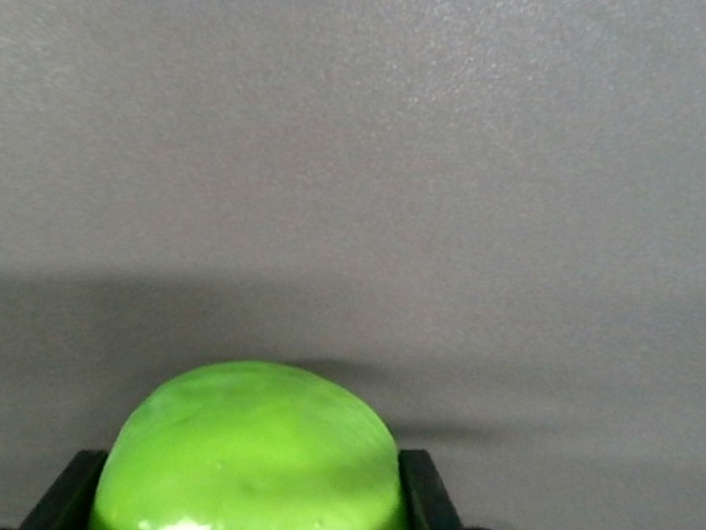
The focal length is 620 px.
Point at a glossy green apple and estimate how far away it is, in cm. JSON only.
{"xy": [250, 516], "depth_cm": 11.7}
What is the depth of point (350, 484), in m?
0.126
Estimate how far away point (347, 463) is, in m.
0.130
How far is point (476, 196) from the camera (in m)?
0.175
